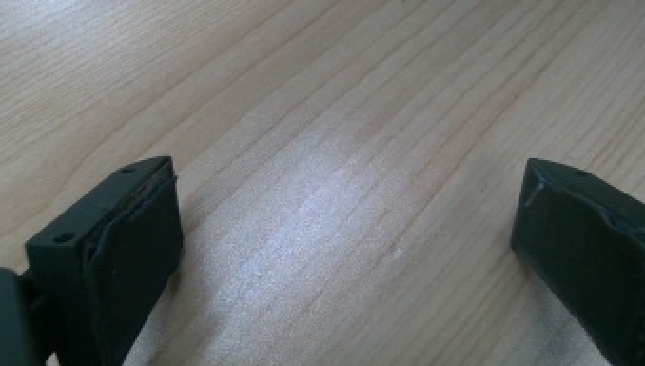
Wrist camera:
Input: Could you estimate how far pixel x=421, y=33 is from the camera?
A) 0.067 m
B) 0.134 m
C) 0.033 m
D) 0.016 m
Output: B) 0.134 m
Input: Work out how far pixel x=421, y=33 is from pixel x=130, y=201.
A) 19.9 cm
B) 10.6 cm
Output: B) 10.6 cm
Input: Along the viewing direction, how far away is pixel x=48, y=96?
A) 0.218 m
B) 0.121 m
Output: B) 0.121 m
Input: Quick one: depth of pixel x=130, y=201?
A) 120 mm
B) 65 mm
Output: B) 65 mm
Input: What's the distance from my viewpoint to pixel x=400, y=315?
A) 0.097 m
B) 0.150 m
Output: A) 0.097 m
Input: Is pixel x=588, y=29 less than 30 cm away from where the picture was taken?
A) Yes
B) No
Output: A) Yes
